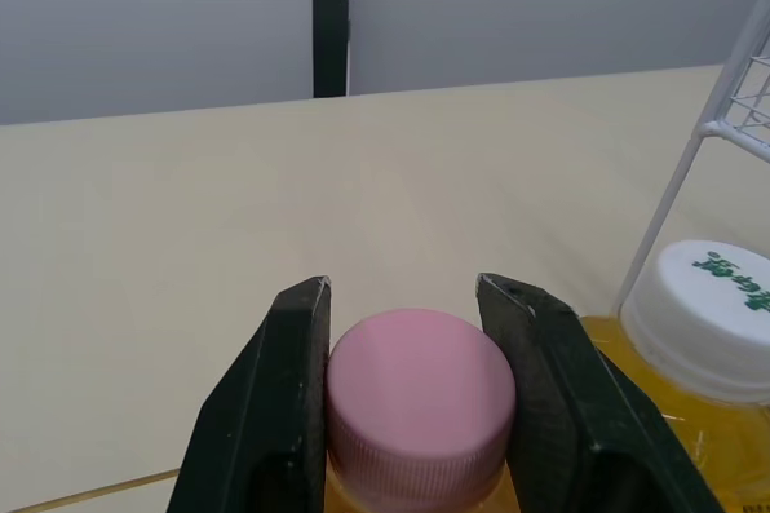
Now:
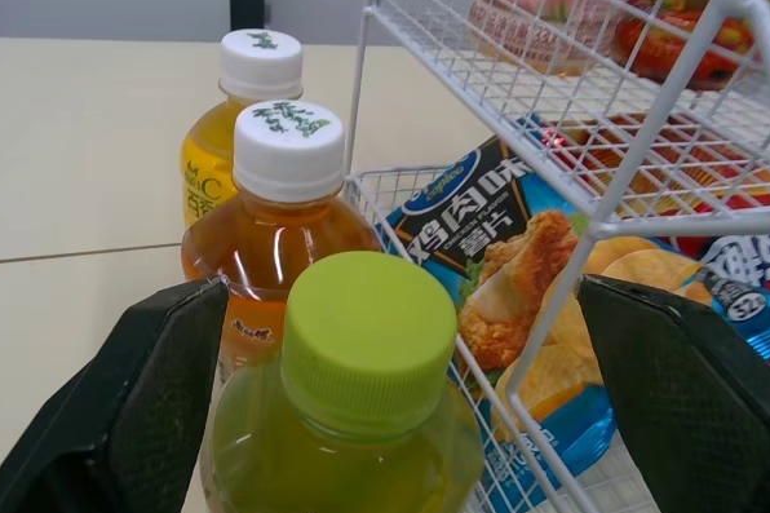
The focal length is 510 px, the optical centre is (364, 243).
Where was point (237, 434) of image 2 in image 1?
moved
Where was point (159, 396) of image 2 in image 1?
on the gripper
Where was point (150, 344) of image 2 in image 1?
on the gripper
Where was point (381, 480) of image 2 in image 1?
out of view
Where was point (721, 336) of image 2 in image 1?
on the gripper
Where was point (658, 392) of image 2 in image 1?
on the gripper
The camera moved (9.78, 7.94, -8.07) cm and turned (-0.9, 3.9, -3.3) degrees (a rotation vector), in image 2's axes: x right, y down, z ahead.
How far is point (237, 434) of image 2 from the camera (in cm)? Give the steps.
In image 1: it moved, so can't triangulate
Depth by eye ≈ 9.3 cm
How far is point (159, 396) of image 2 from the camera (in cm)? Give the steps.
In image 1: it moves with the camera, so can't triangulate
Depth by eye ≈ 6.9 cm
